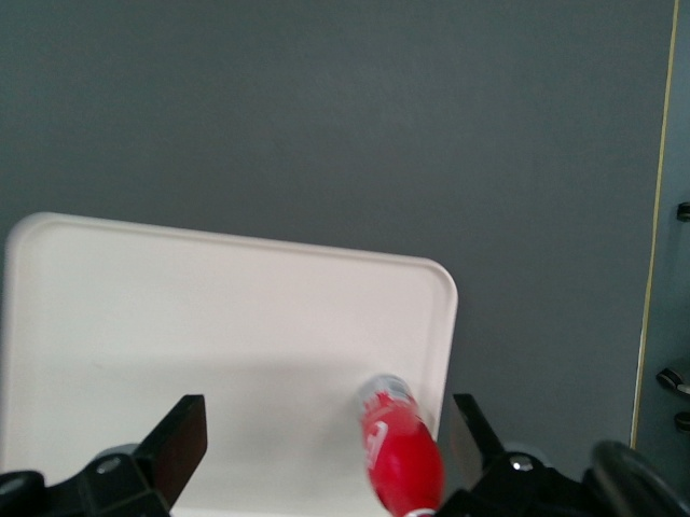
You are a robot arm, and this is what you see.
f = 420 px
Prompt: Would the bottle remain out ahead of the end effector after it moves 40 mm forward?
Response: Yes.

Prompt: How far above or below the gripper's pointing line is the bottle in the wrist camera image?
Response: 79 mm down.

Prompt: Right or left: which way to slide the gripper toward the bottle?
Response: Right.

